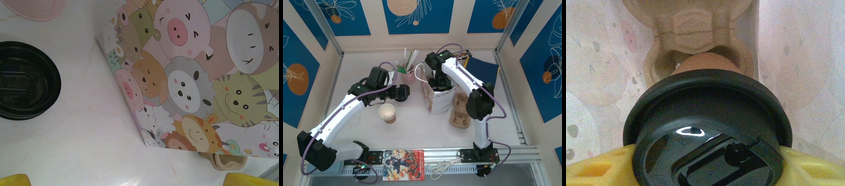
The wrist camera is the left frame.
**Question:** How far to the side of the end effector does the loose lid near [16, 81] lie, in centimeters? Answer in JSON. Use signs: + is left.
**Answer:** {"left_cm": 13.0}

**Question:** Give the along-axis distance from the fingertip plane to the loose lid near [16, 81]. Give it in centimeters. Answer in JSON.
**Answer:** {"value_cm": 15.2}

